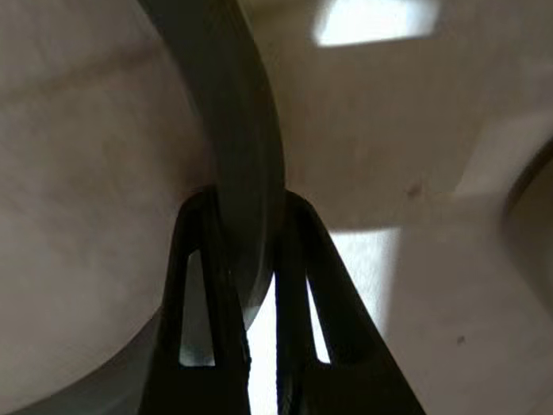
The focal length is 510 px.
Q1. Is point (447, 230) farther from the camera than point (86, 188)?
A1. yes

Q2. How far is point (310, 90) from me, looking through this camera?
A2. Close to 12.8 centimetres.

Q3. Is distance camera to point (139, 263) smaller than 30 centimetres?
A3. yes

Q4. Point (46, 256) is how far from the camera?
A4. Roughly 13.2 centimetres.

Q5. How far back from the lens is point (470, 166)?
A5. Approximately 16.7 centimetres.

